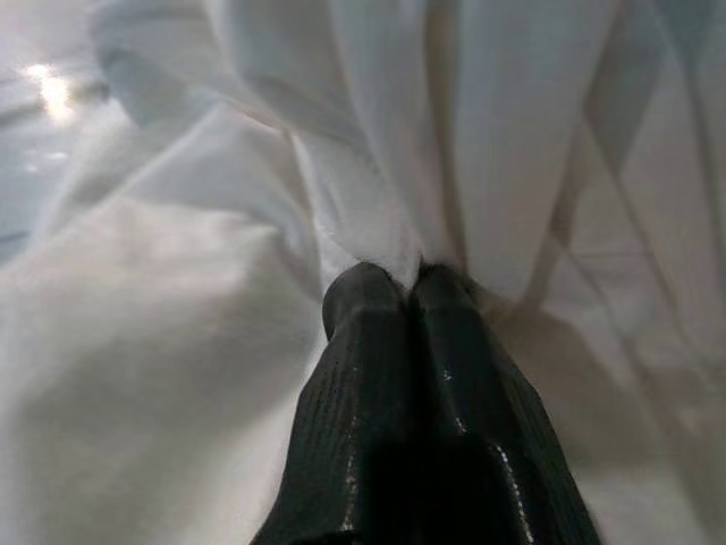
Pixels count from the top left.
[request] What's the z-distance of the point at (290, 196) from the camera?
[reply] 103 mm
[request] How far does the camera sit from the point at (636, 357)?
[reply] 95 mm
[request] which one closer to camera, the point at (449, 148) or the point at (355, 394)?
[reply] The point at (355, 394)
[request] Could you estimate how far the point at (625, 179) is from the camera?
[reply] 86 mm
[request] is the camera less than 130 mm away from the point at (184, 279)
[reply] Yes
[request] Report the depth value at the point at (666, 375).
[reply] 94 mm
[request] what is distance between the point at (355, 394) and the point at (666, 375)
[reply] 72 mm
